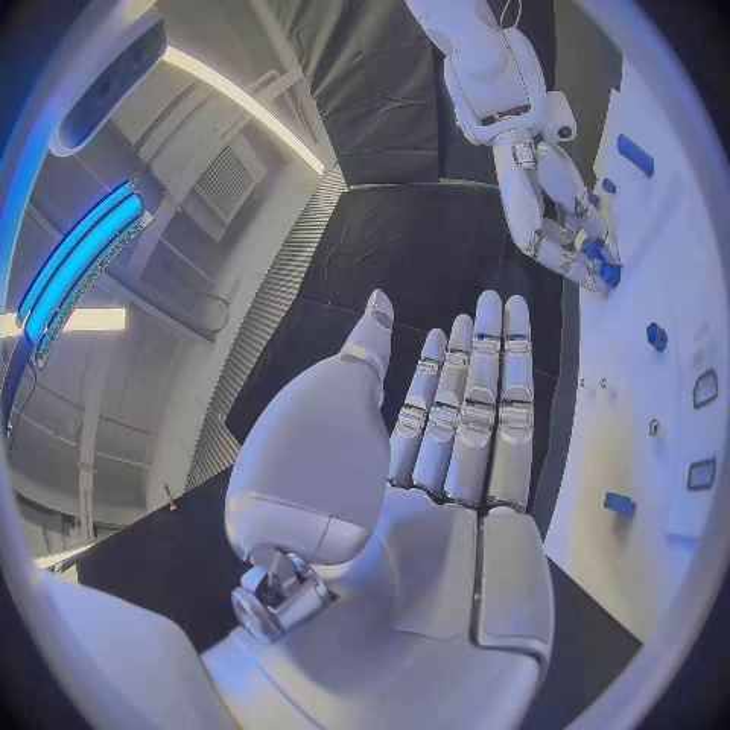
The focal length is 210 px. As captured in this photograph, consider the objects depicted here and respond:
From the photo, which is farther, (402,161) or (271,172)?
(271,172)

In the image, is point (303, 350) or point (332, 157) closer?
point (303, 350)

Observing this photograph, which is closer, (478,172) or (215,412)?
(478,172)

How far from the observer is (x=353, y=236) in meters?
1.113

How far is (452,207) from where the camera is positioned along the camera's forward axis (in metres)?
0.912

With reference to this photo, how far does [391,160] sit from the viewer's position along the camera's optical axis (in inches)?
40.98

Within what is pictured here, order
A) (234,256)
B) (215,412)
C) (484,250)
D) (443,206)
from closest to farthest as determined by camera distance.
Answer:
(484,250) → (443,206) → (215,412) → (234,256)

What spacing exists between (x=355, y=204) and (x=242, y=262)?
117.4cm

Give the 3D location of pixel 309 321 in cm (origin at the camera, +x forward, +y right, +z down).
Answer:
(103.0, -30.7, -18.6)

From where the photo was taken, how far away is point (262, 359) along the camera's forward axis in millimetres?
1048

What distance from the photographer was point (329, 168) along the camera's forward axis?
1.758 meters

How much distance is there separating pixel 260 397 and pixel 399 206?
1.138m

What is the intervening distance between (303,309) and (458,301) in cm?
79.1

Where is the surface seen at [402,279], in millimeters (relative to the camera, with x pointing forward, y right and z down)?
(886, 153, -316)

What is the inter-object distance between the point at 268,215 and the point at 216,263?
0.660 m

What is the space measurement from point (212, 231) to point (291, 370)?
1.704 meters

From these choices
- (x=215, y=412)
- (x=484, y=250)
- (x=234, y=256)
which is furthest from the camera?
(x=234, y=256)

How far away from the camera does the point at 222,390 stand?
123.1 cm

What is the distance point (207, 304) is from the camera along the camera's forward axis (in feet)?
5.062

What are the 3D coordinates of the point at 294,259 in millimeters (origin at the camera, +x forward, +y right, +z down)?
(1383, -550, -636)

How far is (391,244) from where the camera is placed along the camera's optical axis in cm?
97.6

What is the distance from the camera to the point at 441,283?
0.803 metres

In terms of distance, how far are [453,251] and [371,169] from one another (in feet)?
2.657
